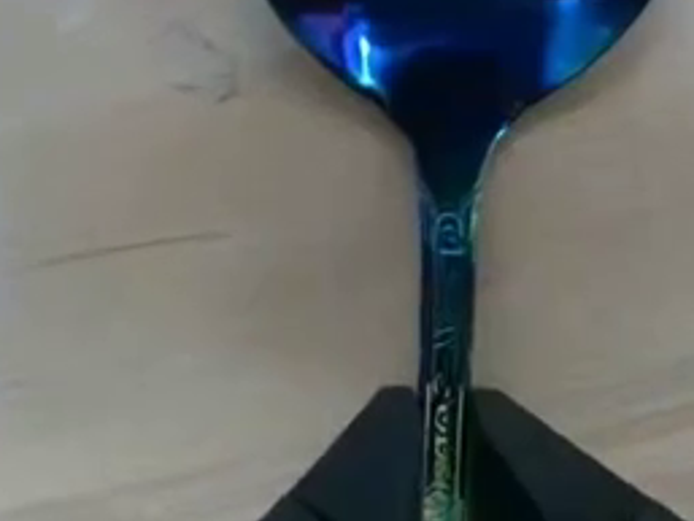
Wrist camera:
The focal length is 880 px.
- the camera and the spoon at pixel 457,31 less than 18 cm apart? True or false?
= true
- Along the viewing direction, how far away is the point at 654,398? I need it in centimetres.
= 11.7
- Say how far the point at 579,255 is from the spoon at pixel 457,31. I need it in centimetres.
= 3.3
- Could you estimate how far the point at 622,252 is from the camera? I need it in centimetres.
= 10.9
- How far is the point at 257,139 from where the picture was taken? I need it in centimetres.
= 10.8
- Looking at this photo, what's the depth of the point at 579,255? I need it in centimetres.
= 11.0
